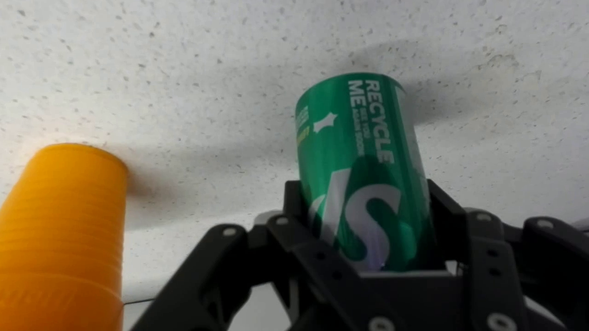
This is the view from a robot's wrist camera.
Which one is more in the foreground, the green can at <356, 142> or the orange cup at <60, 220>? the green can
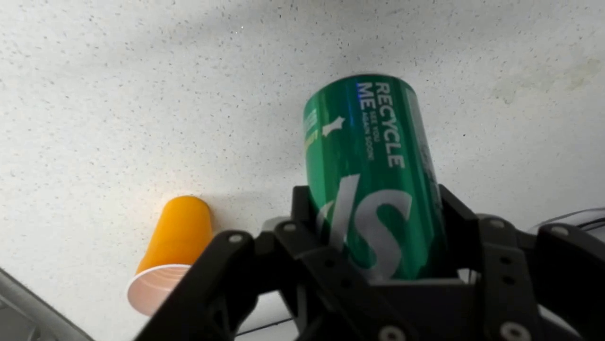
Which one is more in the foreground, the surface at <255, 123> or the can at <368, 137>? the can at <368, 137>
